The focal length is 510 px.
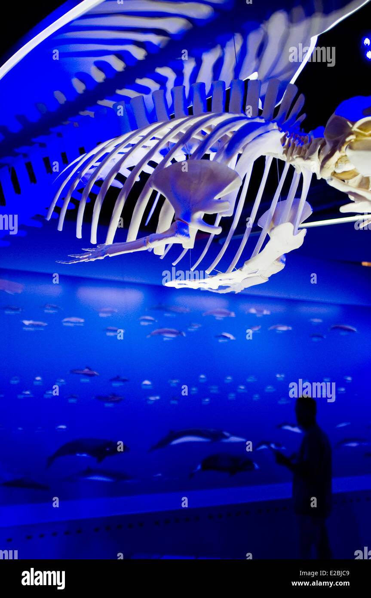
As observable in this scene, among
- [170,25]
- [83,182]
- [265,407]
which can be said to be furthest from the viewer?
[265,407]

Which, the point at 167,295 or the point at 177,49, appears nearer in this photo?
the point at 177,49

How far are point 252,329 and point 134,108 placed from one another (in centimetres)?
396

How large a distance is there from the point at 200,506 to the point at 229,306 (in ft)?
7.58

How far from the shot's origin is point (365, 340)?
6855 mm

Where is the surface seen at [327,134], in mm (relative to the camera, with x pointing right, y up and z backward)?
(703, 815, -2535)

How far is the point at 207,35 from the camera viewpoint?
8.66ft

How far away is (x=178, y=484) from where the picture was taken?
5.74 meters

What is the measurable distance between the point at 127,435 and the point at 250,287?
2.31 metres

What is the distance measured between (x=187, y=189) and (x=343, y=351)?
4.95 metres

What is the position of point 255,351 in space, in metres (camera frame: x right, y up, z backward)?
(0.86, -0.65, -6.30)

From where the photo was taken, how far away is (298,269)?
642 cm

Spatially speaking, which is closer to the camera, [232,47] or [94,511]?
[232,47]

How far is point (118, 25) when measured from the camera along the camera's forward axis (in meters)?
2.53

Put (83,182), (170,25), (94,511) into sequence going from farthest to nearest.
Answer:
(94,511) → (83,182) → (170,25)

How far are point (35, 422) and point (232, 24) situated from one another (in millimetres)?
4018

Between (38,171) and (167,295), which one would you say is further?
(167,295)

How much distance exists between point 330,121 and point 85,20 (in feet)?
4.20

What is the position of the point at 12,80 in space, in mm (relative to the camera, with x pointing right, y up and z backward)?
(-972, 1226, -2877)

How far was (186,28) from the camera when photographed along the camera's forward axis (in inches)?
101

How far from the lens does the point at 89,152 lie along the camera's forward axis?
2.85m

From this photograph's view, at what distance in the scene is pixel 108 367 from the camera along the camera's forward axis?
5.51 meters

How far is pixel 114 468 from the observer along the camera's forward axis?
5.42 metres
